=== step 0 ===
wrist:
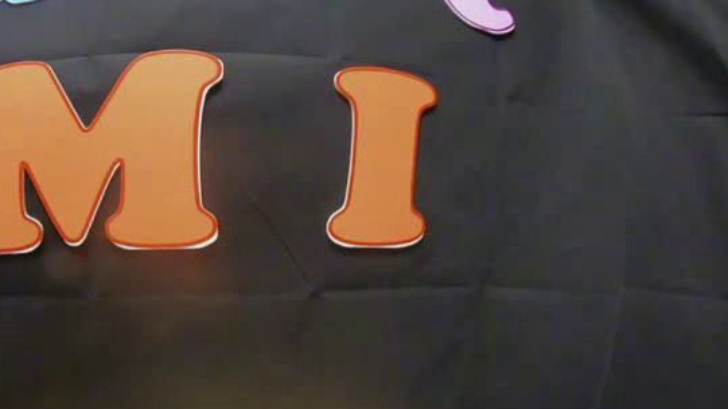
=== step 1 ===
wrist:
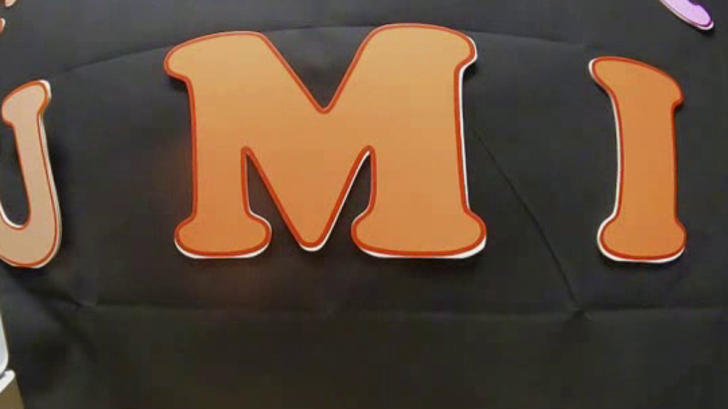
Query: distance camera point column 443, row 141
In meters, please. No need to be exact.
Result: ~0.47 metres.
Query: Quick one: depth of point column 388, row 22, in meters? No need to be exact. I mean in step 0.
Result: ~0.64 metres.
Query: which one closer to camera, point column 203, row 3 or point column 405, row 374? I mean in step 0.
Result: Point column 203, row 3.
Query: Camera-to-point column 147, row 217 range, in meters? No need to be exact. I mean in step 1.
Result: ~0.48 metres.
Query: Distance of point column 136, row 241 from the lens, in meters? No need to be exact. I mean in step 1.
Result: ~0.48 metres.
